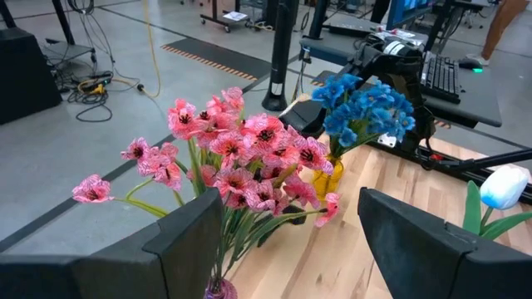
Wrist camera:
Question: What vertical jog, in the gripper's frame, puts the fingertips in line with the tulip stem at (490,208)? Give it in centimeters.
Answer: Down 10.4 cm.

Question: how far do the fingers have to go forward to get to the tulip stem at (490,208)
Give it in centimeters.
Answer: 16.0 cm.

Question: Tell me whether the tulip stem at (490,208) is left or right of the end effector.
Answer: Right.

